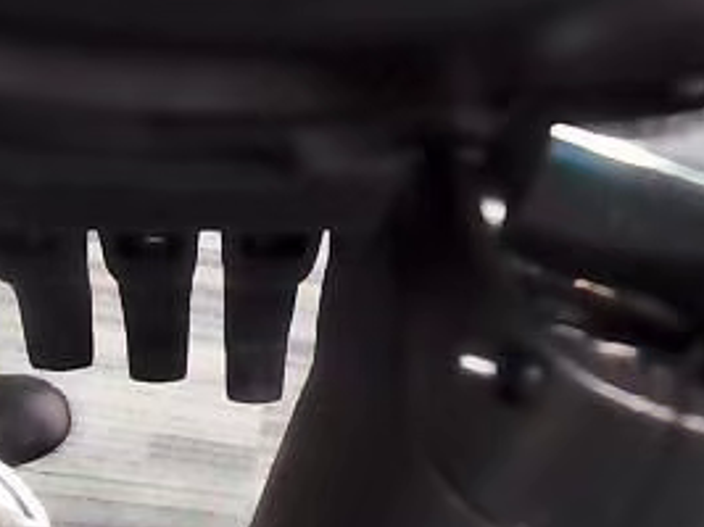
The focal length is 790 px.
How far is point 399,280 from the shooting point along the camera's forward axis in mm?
67

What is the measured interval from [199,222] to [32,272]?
97 mm

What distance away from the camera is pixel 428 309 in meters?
0.064

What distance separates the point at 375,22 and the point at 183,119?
0.015m

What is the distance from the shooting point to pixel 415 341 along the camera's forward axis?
6.4cm

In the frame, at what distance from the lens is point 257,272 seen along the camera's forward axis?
138 mm

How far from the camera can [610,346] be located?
59 millimetres

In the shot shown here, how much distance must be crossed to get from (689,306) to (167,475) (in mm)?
628

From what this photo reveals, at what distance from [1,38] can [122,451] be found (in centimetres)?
60.9

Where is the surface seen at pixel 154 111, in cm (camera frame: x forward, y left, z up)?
(5.8, 1.5, 1.1)

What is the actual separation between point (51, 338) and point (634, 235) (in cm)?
14.3

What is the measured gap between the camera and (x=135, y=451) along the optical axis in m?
0.623

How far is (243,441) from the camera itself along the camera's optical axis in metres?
0.674

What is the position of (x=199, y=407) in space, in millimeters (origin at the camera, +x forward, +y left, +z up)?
(653, 129, -121)

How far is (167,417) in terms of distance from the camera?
2.095ft

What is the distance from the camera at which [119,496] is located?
615mm

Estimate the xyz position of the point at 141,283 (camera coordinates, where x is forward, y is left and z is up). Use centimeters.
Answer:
(15.6, 4.2, -0.4)
